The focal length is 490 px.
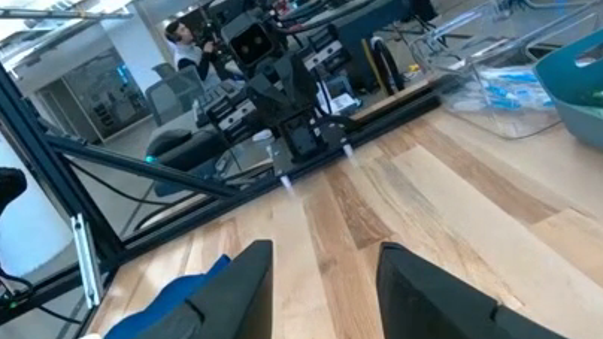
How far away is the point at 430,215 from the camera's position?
0.488m

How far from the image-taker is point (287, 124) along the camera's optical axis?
752 millimetres

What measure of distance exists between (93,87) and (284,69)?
4399mm

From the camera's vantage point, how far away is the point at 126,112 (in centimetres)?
459.7

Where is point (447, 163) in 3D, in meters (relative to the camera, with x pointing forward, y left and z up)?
(0.571, -0.169, 0.007)

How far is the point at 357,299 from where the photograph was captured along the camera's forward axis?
0.419 meters

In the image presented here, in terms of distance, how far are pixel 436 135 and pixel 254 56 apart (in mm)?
266

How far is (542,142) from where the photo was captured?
0.512 m

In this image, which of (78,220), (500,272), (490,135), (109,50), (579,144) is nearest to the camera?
(500,272)

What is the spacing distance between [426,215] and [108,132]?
453.7 centimetres

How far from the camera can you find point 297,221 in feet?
2.025

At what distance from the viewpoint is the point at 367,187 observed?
61.2 cm

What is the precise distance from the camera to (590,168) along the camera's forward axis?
0.435m

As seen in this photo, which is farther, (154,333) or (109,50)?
(109,50)

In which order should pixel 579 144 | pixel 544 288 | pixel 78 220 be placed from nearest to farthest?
pixel 544 288 → pixel 579 144 → pixel 78 220

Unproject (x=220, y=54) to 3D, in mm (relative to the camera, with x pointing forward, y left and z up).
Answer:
(599, 101, 142)

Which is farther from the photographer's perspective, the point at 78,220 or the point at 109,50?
the point at 109,50

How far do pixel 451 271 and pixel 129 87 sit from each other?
462.0 cm

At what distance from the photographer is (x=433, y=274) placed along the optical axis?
8.8cm

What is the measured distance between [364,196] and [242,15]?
258 mm

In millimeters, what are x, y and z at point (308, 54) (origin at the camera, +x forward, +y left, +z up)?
(582, -7, 137)

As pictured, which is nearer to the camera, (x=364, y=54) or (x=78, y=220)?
(x=78, y=220)

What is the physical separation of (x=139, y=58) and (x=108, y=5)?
540 millimetres
